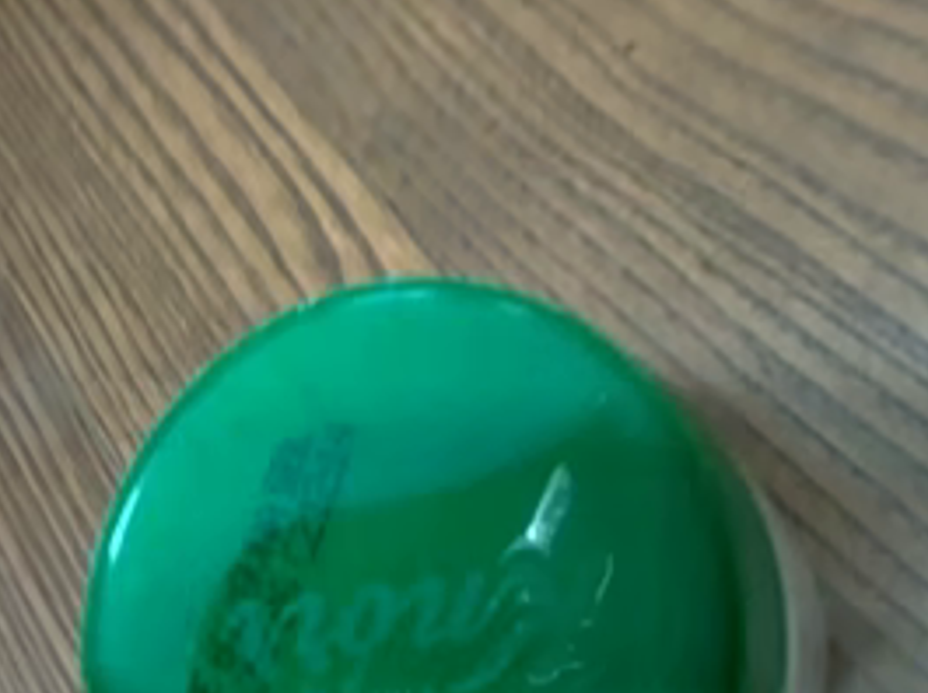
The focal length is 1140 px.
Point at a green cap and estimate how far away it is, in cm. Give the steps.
Pixel: (439, 614)
Edges: (85, 624), (782, 624)
Apparent span = 782 - 85 = 697 px
True span ~ 6.6 cm
Distance from the camera = focal length * true span / apparent span = 1140 * 6.6 / 697 = 10.8 cm
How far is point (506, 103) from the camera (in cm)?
21.2
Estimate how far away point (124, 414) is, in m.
0.220
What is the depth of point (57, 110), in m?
0.248
